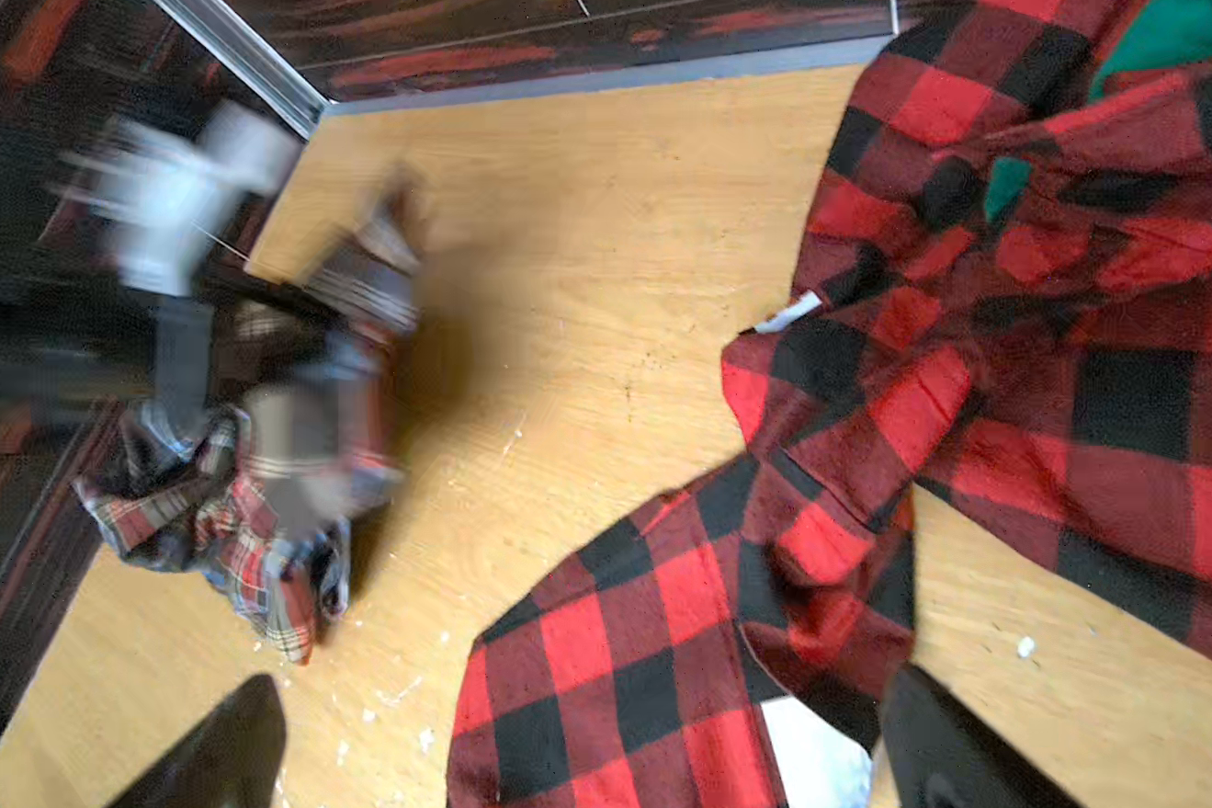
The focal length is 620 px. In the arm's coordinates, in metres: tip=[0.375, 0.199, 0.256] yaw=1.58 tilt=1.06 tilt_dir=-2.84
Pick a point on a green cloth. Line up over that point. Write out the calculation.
Green cloth: at (1205, 5)
Spot straight below the gripper: (804, 714)
Gap right in the image ~ 0.232 m
Gap up in the image ~ 0.261 m
Image right, in the arm's axes = (cos(yaw), sin(yaw)) = (cos(1.58), sin(1.58)) = (-0.009, 1.000)
Image up, in the arm's axes = (-sin(yaw), cos(yaw)) = (-1.000, -0.009)
Move = gap right * image right + gap up * image up = 0.232 * (-0.009, 1.000) + 0.261 * (-1.000, -0.009) = (-0.263, 0.230) m
Goal = tip + move = (0.375, 0.199) + (-0.263, 0.230) = (0.112, 0.429) m
Length of the move = sqrt((-0.263)**2 + 0.230**2) = 0.349 m
Lined up before the move (within 0.02 m)? 0.349 >= 0.02, so no
